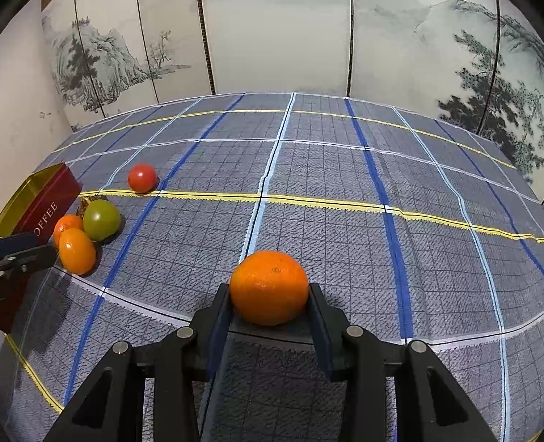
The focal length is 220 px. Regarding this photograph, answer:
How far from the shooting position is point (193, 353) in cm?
6.5

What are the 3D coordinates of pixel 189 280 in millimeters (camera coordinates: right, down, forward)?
(-54, 38, 135)

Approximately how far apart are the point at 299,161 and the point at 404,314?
0.554 ft

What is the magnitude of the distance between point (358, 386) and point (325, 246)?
106mm

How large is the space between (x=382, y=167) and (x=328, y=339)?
198mm

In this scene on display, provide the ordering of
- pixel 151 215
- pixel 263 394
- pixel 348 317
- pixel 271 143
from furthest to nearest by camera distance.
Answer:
pixel 271 143
pixel 151 215
pixel 348 317
pixel 263 394

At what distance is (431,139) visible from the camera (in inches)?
10.89

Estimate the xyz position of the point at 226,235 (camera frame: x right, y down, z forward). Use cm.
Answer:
(-3.3, 1.1, 15.9)

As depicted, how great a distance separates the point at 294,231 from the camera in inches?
6.24

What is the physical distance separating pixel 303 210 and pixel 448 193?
0.169 metres

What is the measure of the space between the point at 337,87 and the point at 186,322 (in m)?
0.793

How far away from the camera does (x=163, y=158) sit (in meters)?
0.248

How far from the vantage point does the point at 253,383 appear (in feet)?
0.301

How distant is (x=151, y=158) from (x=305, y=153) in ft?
0.638

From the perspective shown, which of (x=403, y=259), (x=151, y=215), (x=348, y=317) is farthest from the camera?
(x=151, y=215)

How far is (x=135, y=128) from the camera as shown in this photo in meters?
0.355

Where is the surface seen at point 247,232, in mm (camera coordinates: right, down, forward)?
(-18, 8, 160)

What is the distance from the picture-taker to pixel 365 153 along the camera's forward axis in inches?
9.09

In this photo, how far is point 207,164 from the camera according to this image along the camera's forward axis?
227 millimetres

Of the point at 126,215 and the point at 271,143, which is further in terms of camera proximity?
the point at 271,143

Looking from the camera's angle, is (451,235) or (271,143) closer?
(451,235)

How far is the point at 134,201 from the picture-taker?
0.640 feet
